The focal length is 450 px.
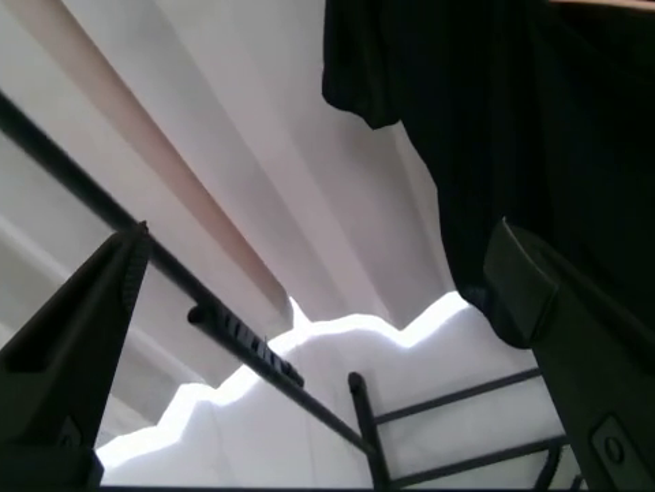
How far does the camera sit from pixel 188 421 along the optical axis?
121.1 cm

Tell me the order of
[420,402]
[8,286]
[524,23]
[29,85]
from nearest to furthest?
[524,23] < [29,85] < [8,286] < [420,402]

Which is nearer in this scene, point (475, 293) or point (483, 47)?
point (483, 47)

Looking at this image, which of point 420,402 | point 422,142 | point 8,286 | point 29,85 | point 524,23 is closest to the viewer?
point 524,23

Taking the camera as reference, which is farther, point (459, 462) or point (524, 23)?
point (459, 462)

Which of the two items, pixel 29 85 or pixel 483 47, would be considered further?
pixel 29 85

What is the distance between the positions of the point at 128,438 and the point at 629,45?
1390 millimetres

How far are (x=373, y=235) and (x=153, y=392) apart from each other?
791 millimetres

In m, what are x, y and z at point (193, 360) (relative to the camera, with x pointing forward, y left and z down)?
(1.227, 0.384, 0.324)

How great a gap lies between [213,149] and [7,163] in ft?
1.138

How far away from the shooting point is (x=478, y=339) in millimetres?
1100

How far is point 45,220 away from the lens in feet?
2.568

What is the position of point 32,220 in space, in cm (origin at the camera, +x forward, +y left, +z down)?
(77.1, 55.0, -4.7)

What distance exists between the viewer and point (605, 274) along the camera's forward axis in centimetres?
47.9

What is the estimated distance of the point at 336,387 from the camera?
45.18 inches

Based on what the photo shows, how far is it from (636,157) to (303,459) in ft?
3.178

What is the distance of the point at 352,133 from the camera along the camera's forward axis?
2.497 ft

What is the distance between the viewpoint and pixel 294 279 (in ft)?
3.522

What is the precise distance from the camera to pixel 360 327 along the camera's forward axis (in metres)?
1.212

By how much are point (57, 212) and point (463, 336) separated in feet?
3.076

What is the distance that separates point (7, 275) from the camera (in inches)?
31.96

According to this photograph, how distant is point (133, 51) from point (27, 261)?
1.616ft

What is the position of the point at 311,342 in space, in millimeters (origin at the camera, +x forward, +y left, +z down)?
(1234, 48, 267)
